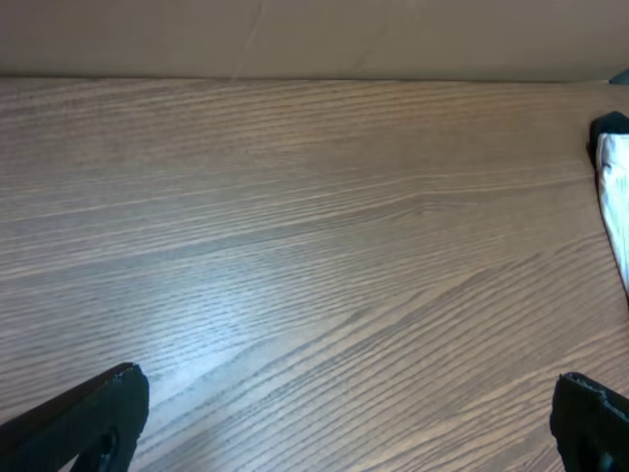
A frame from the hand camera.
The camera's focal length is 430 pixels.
Along the viewing direction, how far away is the spot at (x=21, y=256)? -> Approximately 321 mm.
How far away from the viewer does the spot at (x=342, y=227) sit? -> Approximately 425 mm.
In terms of depth, which comes first from the camera: the spot at (x=143, y=38) or the spot at (x=300, y=91)? -> The spot at (x=143, y=38).
Depth comparison between the spot at (x=155, y=181) and the spot at (x=152, y=442): which is farther? -> The spot at (x=155, y=181).
Please report the distance between the lens and the spot at (x=485, y=429). -> Approximately 403 mm.
Distance, the spot at (x=485, y=429) to the spot at (x=300, y=91)? -> Approximately 399 mm.
